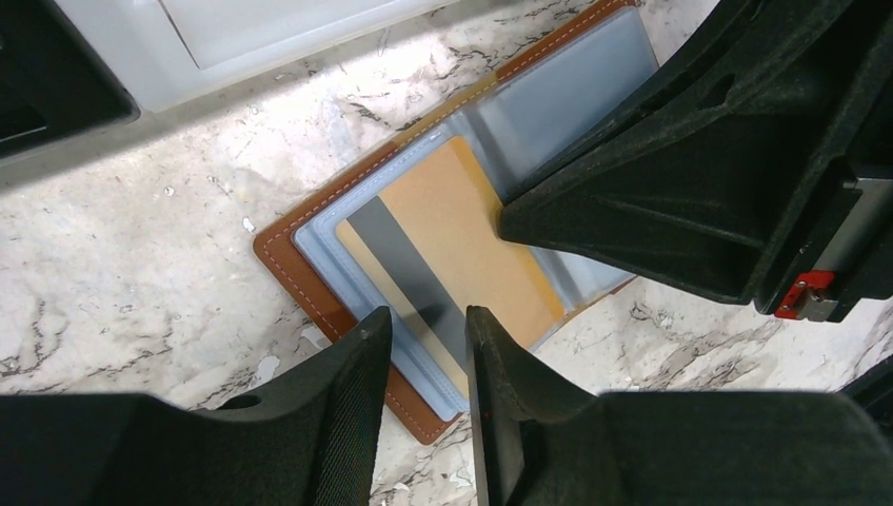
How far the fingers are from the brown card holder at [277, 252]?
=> about 53 mm
